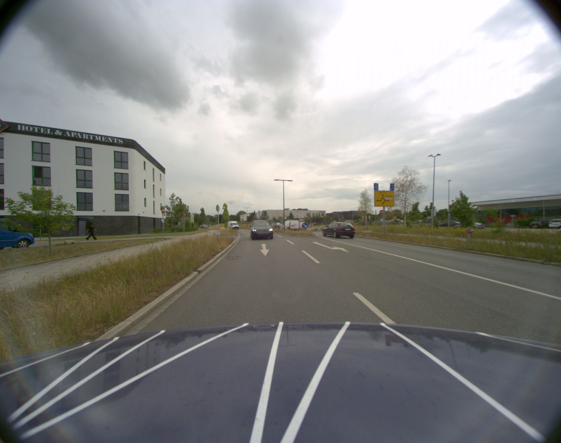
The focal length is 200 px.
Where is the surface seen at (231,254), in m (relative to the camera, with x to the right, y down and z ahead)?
(-2.57, 1.58, 9.98)

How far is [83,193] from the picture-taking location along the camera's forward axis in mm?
27757

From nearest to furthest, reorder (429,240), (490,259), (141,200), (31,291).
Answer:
(31,291) < (490,259) < (429,240) < (141,200)

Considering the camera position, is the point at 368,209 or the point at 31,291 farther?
the point at 368,209

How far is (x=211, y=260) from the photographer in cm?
804

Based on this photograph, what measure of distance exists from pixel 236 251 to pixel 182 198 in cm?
3429

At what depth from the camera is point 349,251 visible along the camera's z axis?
10223mm

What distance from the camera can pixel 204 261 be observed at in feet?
24.9

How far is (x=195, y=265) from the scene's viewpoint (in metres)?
7.09

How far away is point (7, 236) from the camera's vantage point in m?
13.6

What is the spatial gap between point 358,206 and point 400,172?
32.8ft

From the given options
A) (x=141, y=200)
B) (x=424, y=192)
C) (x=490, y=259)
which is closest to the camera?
(x=490, y=259)

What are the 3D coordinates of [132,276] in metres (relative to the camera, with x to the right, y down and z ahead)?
(-4.56, 1.63, 6.03)

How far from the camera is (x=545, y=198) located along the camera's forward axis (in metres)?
39.6

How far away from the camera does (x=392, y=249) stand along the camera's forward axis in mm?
10866

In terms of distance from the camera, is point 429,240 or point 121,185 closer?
point 429,240

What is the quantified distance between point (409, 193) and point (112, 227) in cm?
4134

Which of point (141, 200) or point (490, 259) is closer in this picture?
point (490, 259)

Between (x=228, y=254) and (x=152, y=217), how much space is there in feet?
114

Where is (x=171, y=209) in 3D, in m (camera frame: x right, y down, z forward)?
(-18.31, -2.31, 32.85)

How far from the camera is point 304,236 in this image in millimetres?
18628

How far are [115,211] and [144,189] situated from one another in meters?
6.22

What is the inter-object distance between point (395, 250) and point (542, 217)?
55189mm
